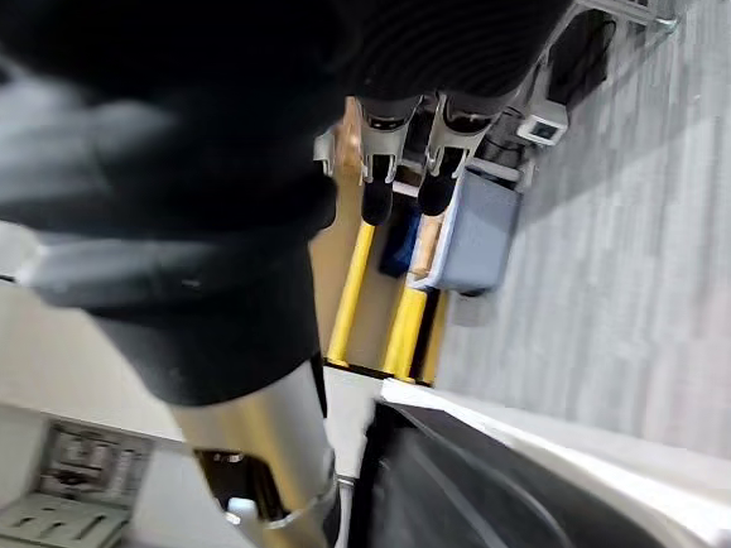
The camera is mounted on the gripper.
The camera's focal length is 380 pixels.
Camera distance of point column 307, row 496? Roughly is fine.
Answer:
89 millimeters
Please tell me the depth of point column 647, row 59 as seen from the camera. Roughly is fine.
Answer:
1125 millimeters
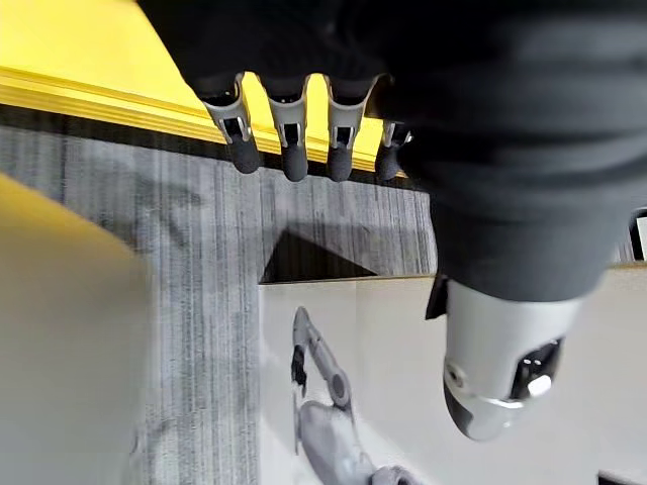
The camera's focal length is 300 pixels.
Camera distance of point column 102, row 328? Roughly is fine.
Answer:
134 millimeters
Please tell me the depth of point column 220, row 95 as seen from the camera. Roughly is fine.
Answer:
106 millimeters
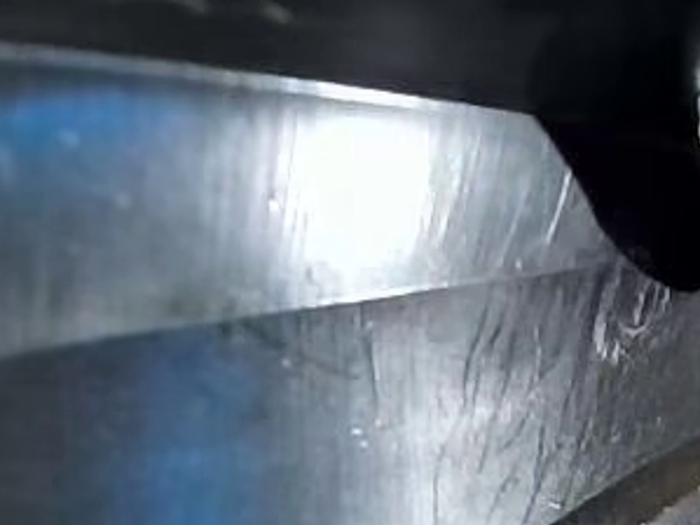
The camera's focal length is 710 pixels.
Camera distance of point column 134, row 486? Roughly is fine.
Answer:
54 millimeters
Please tell me the depth of point column 422, row 33 as seen from the camera. Roughly is fine.
Answer:
62 millimeters
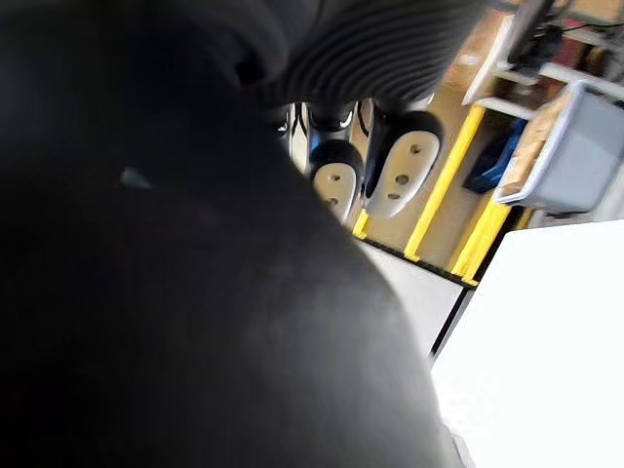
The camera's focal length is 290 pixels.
Camera distance of point column 294, row 99? Roughly is fine.
Answer:
71 millimeters
Please tell me the depth of point column 374, row 159 as seen from the camera. Roughly is fine.
Answer:
105 millimeters
